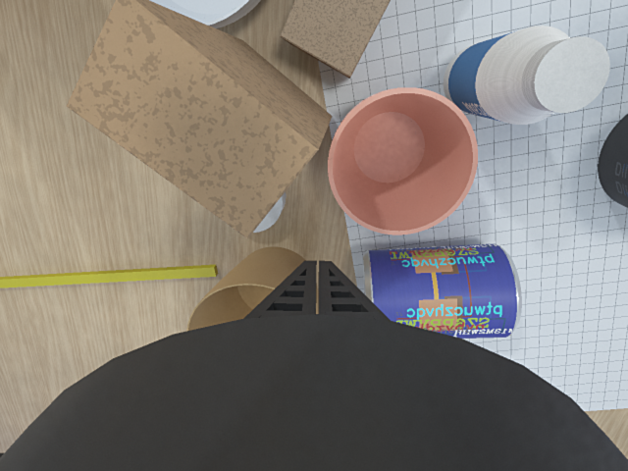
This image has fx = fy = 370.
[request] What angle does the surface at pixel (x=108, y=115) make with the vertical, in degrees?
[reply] 90°
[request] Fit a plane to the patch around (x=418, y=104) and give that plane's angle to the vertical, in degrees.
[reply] 15°
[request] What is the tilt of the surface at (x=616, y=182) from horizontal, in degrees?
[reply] 89°
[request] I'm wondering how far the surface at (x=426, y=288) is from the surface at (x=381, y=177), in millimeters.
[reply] 97 millimeters
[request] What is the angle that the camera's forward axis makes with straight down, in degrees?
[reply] 23°
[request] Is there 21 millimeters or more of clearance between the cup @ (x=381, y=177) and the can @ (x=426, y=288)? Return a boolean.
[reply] True
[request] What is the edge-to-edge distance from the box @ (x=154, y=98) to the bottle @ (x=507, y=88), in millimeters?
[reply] 85 millimeters
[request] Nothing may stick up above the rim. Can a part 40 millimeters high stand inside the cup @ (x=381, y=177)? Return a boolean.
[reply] True
